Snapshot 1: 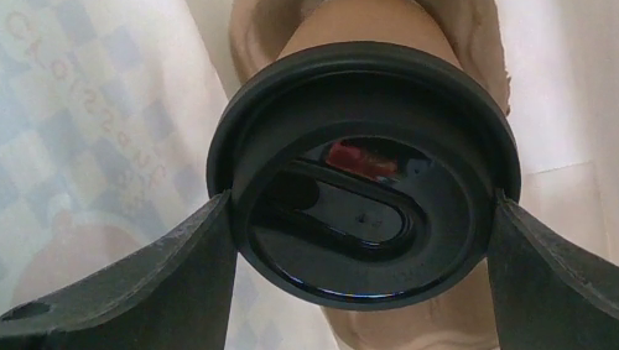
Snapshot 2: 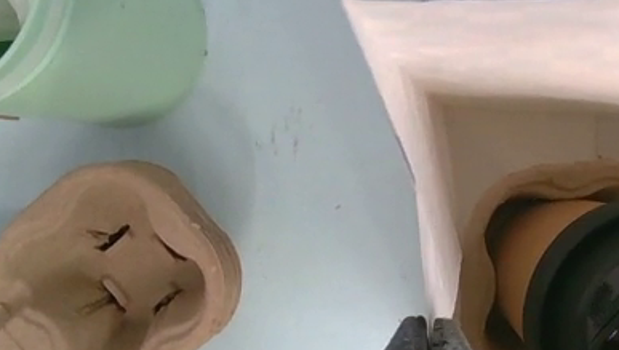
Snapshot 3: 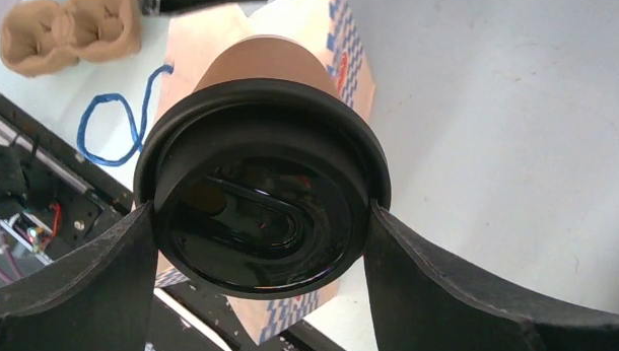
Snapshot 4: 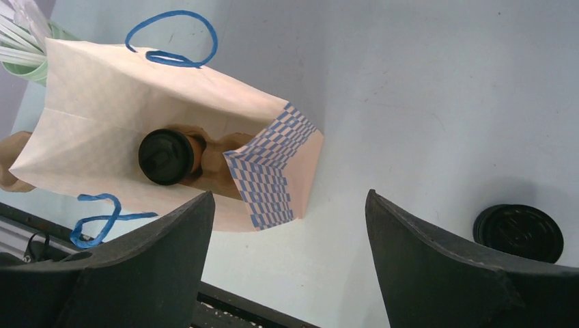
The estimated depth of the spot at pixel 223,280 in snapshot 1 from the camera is 5 inches.
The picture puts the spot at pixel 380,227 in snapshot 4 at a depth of 5 inches.
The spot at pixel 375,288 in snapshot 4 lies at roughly 19 inches from the camera.
